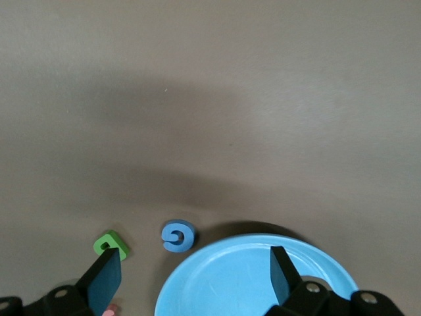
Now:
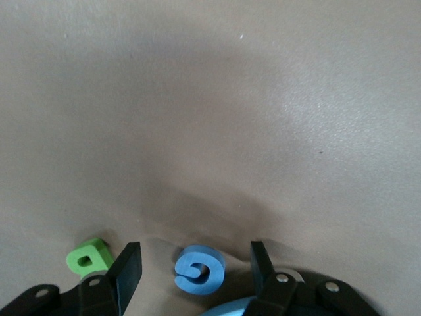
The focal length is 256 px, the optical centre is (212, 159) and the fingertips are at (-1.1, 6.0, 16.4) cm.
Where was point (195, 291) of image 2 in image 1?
[178, 250]
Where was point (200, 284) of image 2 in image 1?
[180, 244]
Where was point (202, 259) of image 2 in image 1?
[177, 227]
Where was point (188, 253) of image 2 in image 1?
[167, 225]
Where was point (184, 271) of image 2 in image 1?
[168, 238]
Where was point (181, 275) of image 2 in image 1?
[166, 241]
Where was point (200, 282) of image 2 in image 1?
[180, 243]
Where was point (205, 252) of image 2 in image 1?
[178, 222]
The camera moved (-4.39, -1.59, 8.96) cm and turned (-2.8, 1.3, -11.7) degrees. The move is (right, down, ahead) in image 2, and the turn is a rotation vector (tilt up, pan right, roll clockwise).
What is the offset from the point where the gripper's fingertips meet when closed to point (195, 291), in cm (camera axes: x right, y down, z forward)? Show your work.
Same point in image 1: (178, 250)
Lens distortion: small
Corrected for the turn = (178, 250) rotated by (2.8, -1.3, 11.7) degrees = (156, 227)
Disparity in y = 227 - 291 = -64 px
Pixels from centre = 227 - 159 = 68 px
Depth = (focal length * move down - pixels from centre * move ahead) / disparity = (256 * (-1.59) - 68 * 8.96) / (-64) = (-407.04 - 609.28) / (-64) = -1016.32 / (-64) = 15.9 cm
Right of the camera = (x - centre x) * depth / focal length = (195 - 212) * 15.9 / 256 = -1.1 cm
Down from the camera = (y - centre y) * depth / focal length = (291 - 159) * 15.9 / 256 = 8.2 cm
From the fingertips = (right, down, depth) - fingertips = (-1.1, 8.2, 15.9) - (-1.1, 6.0, 16.4) = (0.0, 2.2, -0.5) cm
Between the fingers? no
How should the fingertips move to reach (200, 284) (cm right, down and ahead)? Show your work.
Same point in image 1: (180, 244)
Lens distortion: small
Corrected for the turn = (180, 244) rotated by (2.8, -1.3, 11.7) degrees = (159, 222)
Disparity in y = 222 - 284 = -62 px
Pixels from centre = 222 - 159 = 63 px
Depth = (focal length * move down - pixels from centre * move ahead) / disparity = (256 * (-1.59) - 63 * 8.96) / (-62) = (-407.04 - 564.48) / (-62) = -971.52 / (-62) = 15.7 cm
Right of the camera = (x - centre x) * depth / focal length = (200 - 212) * 15.7 / 256 = -0.7 cm
Down from the camera = (y - centre y) * depth / focal length = (284 - 159) * 15.7 / 256 = 7.7 cm
From the fingertips = (right, down, depth) - fingertips = (-0.7, 7.7, 15.7) - (-1.1, 6.0, 16.4) = (0.4, 1.7, -0.7) cm
Between the fingers? maybe
